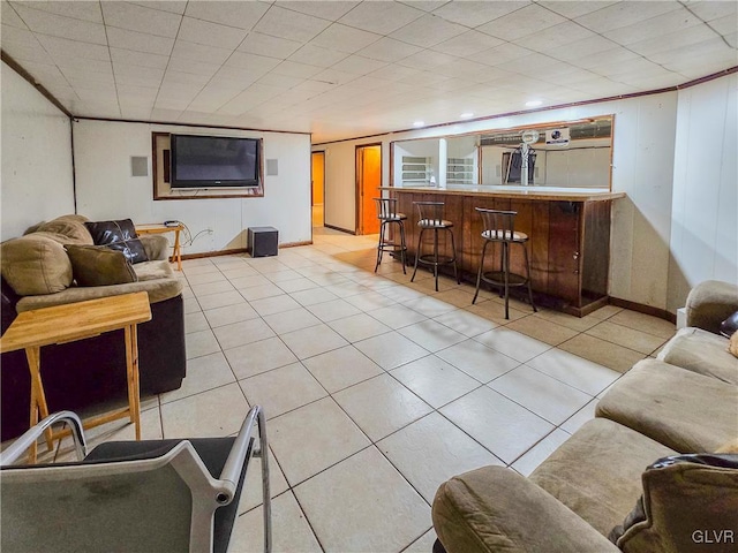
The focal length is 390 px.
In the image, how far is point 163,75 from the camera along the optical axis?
11.1ft

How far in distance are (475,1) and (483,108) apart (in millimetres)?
3260

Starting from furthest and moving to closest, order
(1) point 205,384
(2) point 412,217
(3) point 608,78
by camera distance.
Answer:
1. (2) point 412,217
2. (3) point 608,78
3. (1) point 205,384

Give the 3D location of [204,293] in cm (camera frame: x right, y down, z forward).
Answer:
(-200, 20, 475)

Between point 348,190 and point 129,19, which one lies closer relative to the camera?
point 129,19

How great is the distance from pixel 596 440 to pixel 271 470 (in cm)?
139

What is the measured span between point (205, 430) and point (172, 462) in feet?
5.31

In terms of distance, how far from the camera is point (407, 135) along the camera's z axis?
7.41 m

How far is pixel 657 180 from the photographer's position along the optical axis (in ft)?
12.7

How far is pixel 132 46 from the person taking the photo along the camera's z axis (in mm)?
2641

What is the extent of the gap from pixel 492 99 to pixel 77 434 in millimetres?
4668

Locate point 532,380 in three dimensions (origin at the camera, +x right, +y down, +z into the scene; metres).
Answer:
(1.11, 0.71, 2.67)

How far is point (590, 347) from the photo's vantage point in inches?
126

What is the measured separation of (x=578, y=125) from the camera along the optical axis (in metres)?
4.70

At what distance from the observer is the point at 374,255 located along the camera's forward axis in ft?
22.7

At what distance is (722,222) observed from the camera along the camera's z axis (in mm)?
3246

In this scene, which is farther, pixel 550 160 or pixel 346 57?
pixel 550 160

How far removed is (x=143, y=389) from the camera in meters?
2.41

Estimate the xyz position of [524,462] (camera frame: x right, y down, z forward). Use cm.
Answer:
(75, 91, 191)

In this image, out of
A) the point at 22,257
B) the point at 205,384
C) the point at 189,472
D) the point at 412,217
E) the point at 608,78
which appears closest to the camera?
the point at 189,472

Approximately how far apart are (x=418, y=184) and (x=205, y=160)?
13.1 feet

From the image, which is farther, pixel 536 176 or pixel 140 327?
pixel 536 176

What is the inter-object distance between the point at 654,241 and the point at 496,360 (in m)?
2.36
